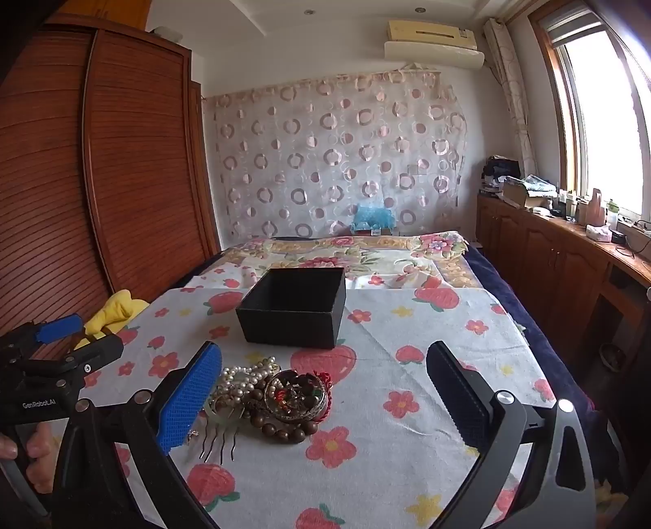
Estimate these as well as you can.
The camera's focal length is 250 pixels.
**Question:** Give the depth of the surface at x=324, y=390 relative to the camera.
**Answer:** Depth: 0.231 metres.

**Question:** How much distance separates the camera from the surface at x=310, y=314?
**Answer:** Approximately 0.289 metres.

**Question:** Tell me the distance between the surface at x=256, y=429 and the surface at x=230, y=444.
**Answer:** Around 0.031 metres, point to point.

